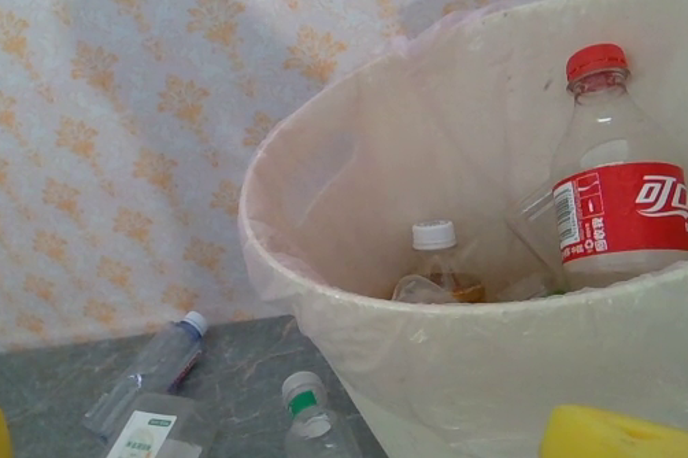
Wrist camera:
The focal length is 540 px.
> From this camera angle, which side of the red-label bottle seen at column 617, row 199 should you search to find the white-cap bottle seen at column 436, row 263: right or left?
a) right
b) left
b
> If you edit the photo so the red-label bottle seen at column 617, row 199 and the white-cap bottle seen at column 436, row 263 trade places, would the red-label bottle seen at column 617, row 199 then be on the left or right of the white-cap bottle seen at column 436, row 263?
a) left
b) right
a
